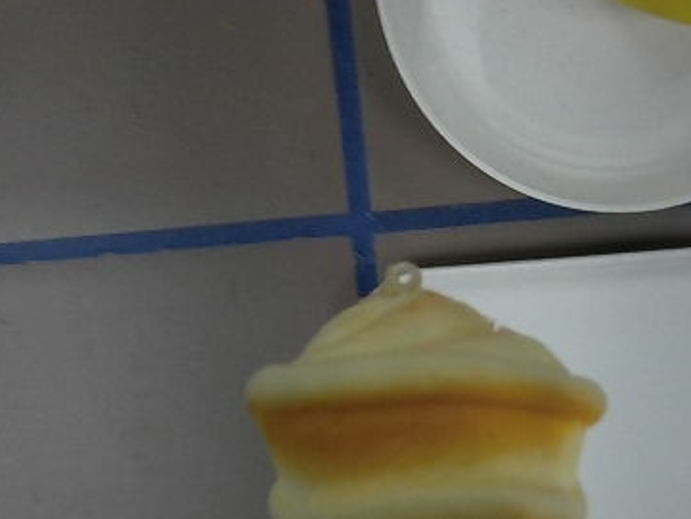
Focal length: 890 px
closer to camera: the point at (489, 498) or the point at (182, 98)?
point at (489, 498)
what is distance of the point at (418, 29) to the camera
Measure in cm.
36.5
Tell which is farther away: the point at (647, 8) or the point at (353, 428).
point at (647, 8)
